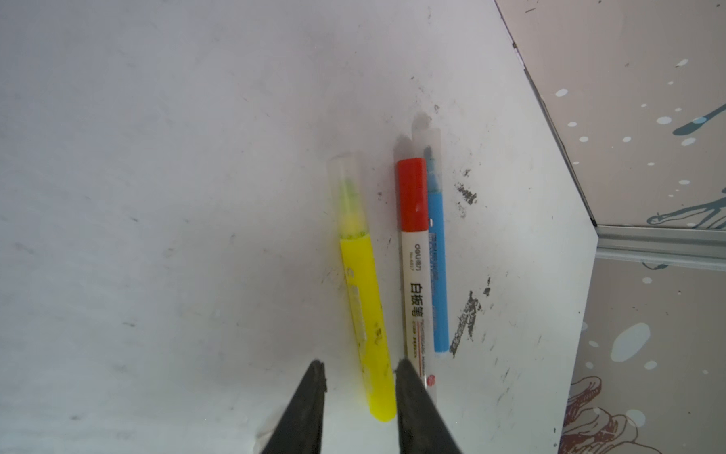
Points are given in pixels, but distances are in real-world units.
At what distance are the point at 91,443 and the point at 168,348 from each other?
3.0cm

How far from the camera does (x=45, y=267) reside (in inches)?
3.09

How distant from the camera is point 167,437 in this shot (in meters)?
0.099

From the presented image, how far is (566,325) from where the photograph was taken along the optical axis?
1.152ft

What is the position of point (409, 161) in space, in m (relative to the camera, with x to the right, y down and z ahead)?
(0.025, -0.033, 0.143)

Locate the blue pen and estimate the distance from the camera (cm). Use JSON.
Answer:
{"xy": [438, 274], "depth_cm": 16.3}

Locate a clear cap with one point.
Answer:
(344,171)

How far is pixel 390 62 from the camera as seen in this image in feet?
0.499

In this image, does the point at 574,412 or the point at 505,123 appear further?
the point at 574,412

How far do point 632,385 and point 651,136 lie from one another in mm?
308

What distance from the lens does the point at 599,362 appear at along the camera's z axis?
41.1 centimetres

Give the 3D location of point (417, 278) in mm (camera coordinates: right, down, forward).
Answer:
(30, 26, 150)

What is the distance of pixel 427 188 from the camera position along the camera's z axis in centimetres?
15.9

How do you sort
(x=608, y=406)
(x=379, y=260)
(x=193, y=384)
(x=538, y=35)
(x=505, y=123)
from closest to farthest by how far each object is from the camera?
1. (x=193, y=384)
2. (x=379, y=260)
3. (x=505, y=123)
4. (x=538, y=35)
5. (x=608, y=406)

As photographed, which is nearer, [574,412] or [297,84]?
[297,84]

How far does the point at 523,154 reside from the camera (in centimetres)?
25.6

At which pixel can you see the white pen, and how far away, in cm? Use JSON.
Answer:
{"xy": [415, 290], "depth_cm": 15.1}

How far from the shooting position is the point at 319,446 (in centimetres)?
8.5

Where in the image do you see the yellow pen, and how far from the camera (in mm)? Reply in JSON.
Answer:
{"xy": [359, 299], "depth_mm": 135}

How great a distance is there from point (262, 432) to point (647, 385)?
50.1 cm

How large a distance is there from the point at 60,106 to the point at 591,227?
1.727 feet
